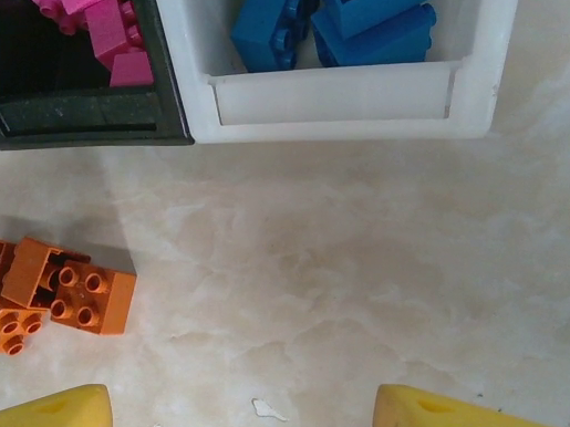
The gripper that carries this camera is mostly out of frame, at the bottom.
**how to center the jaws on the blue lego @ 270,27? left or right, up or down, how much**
Right by 1.3 cm / up by 7.5 cm

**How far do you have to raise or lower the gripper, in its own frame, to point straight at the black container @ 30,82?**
Up by 4.8 cm

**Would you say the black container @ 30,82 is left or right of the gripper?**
Left

